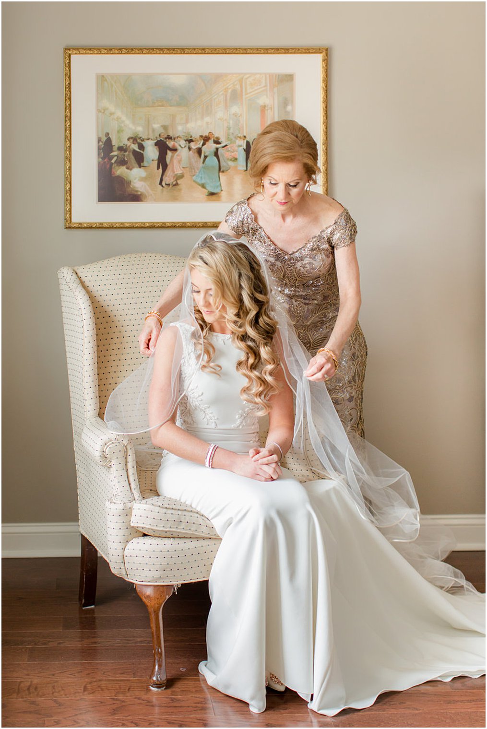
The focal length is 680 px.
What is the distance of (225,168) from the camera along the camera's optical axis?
11.0ft

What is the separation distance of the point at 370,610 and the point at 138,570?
0.80 metres

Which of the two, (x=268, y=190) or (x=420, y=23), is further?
(x=420, y=23)

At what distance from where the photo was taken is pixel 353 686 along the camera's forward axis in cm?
218

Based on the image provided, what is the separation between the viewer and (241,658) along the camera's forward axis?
6.86 feet

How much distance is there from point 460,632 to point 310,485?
784 millimetres

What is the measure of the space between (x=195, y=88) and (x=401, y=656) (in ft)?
8.65

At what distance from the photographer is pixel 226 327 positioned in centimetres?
249

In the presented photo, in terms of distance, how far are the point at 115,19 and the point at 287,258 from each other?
1.58 meters

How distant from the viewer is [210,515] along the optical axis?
2.22 metres

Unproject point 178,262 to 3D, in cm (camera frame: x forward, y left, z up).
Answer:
(316, 30, 47)

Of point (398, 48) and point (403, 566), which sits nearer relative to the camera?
point (403, 566)

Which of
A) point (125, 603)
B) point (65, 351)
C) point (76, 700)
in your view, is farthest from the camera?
point (65, 351)

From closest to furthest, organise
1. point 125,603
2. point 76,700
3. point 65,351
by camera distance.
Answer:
1. point 76,700
2. point 125,603
3. point 65,351

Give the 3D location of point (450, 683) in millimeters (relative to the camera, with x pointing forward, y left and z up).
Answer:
(2295, -695, -1070)

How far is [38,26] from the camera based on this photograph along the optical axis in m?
3.27

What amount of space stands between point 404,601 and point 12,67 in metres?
2.95

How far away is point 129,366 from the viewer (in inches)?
118

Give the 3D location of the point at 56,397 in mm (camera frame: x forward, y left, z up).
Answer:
(3488, 953, -167)

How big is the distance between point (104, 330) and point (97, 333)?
35mm

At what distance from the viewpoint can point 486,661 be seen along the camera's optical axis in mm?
2359

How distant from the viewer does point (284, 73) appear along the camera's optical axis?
3318 millimetres
